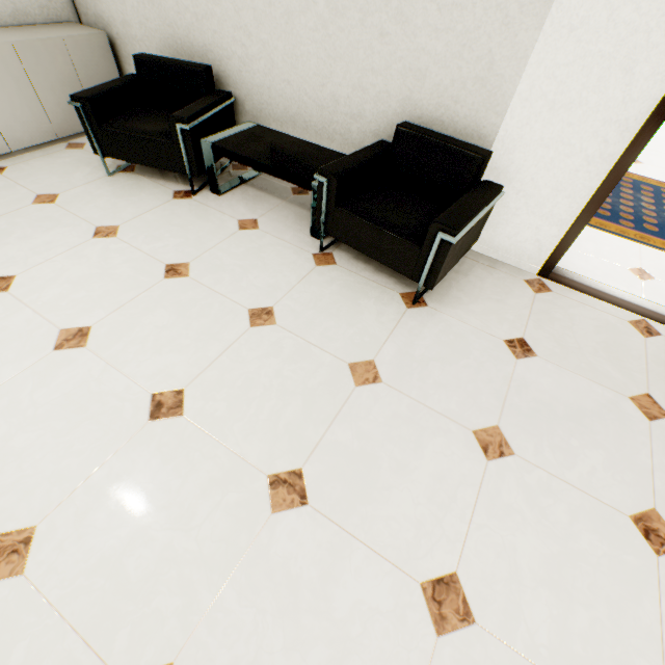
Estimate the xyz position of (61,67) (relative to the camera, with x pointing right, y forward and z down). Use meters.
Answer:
(-2.55, 3.14, -2.50)

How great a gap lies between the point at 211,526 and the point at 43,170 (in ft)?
11.6

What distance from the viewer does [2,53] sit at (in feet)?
9.12

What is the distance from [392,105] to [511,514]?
8.91ft

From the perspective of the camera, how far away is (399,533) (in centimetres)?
141

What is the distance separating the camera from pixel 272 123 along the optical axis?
3.08 m

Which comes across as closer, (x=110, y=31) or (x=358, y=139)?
(x=358, y=139)

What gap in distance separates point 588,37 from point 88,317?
3.21 m

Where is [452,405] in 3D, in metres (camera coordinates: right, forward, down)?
(0.66, 1.83, 0.40)

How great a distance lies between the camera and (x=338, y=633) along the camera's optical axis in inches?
46.8

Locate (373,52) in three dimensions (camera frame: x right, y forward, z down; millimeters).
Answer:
(287, 2324, -1957)

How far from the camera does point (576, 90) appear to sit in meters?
1.93

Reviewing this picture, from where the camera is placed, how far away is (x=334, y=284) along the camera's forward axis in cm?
239

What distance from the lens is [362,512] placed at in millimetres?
1448

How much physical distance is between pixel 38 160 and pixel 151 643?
3988 millimetres

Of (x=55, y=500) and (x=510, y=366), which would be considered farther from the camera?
(x=510, y=366)

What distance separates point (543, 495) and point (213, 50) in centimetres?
408

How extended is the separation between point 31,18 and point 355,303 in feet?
13.9

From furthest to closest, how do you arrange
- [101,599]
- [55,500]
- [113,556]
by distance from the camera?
[55,500]
[113,556]
[101,599]

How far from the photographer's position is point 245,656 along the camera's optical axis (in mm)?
1131

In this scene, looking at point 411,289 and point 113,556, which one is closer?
point 113,556

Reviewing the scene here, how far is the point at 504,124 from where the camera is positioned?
2.20m

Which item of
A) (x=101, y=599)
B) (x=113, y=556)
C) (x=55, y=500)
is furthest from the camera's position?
(x=55, y=500)
